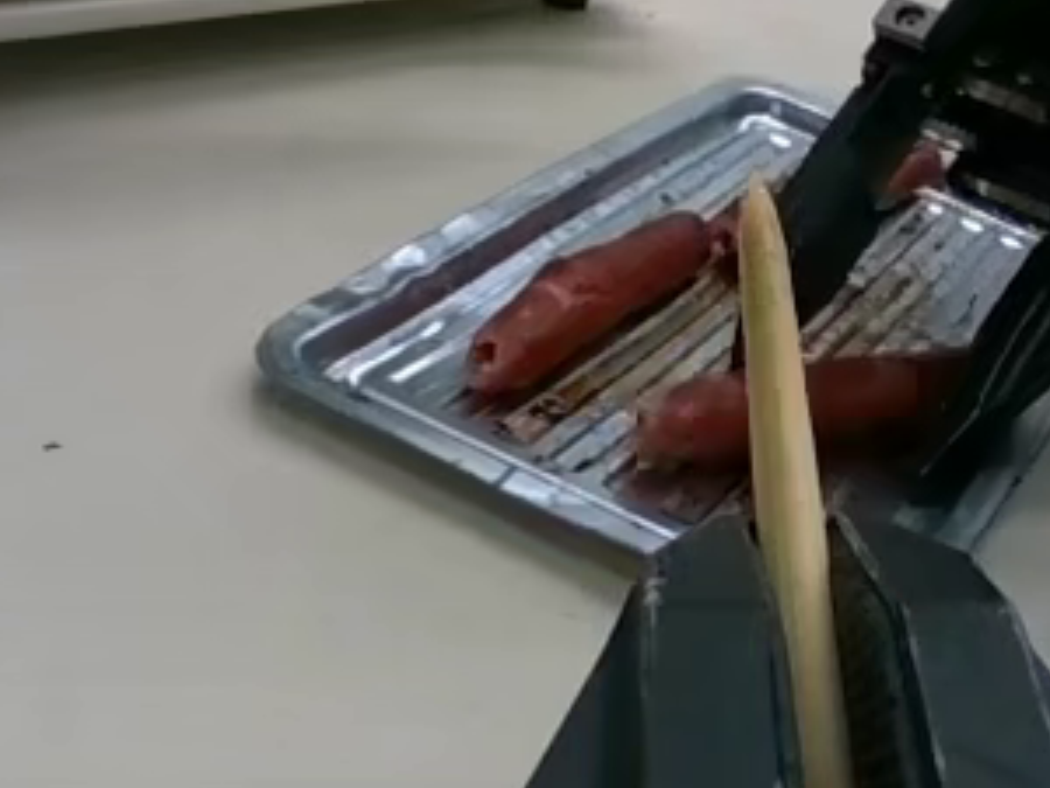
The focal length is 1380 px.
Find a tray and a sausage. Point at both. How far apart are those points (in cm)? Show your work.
Tray: pixel (369, 351), depth ~ 27.2 cm
Sausage: pixel (610, 281), depth ~ 28.8 cm
Gap across the image ~ 5.0 cm
Depth gap = 28.8 - 27.2 = 1.6 cm
Total distance = sqrt(gap across the image**2 + depth gap**2) = sqrt(5.0**2 + 1.6**2) = 5.2 cm
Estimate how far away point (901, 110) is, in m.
0.284
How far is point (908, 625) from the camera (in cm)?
7.7
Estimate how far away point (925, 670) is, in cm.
7.3
